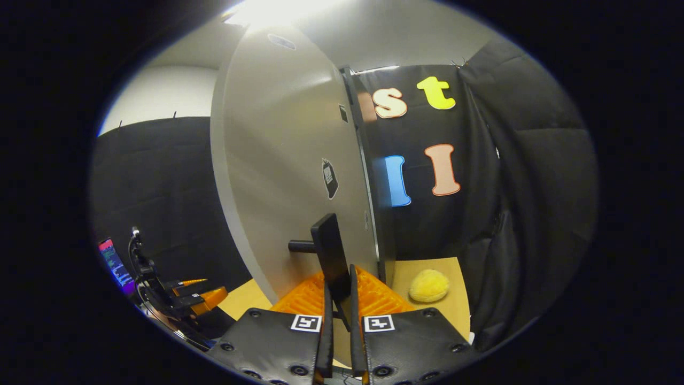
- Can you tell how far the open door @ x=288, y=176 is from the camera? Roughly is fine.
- Judging by eye, the open door @ x=288, y=176 is 0.13 metres from the camera.
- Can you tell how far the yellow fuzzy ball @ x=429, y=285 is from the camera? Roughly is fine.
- Judging by eye, the yellow fuzzy ball @ x=429, y=285 is 0.52 metres from the camera.
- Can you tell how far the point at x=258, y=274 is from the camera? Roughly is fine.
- Judging by eye, the point at x=258, y=274 is 0.09 metres from the camera.
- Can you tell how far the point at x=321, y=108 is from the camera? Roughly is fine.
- Judging by eye, the point at x=321, y=108 is 0.20 metres from the camera.
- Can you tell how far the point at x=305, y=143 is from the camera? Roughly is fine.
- Judging by eye, the point at x=305, y=143 is 0.16 metres from the camera.
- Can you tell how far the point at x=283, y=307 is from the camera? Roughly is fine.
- Judging by eye, the point at x=283, y=307 is 0.08 metres from the camera.
